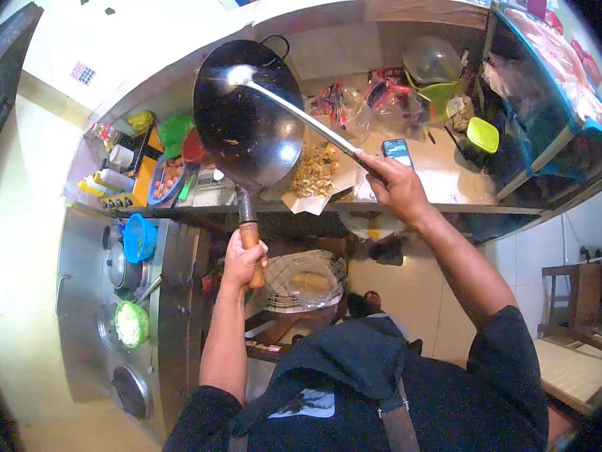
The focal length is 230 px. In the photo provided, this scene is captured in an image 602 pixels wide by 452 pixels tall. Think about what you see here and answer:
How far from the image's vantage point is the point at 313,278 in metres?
0.976

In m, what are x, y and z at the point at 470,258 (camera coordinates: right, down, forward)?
(0.256, 0.047, 0.280)

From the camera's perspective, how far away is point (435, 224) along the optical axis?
1.028 feet

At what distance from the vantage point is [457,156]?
0.582 metres

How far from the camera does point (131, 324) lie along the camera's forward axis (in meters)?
0.758

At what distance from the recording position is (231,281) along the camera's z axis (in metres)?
0.410

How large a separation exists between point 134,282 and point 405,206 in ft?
3.814

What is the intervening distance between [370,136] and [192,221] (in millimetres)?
863

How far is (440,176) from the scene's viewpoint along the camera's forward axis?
58.6cm

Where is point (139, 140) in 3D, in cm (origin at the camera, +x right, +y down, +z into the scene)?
(-76.1, -41.3, 85.3)

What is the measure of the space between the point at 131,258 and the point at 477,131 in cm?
140.4

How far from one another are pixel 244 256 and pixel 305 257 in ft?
1.987

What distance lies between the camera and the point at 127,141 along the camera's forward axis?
0.828m

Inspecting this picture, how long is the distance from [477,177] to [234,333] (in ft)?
2.535

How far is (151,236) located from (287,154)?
747 millimetres

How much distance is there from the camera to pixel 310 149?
0.728 m

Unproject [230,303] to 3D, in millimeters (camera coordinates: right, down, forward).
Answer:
(-132, 147, 411)

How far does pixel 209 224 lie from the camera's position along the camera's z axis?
1173 millimetres
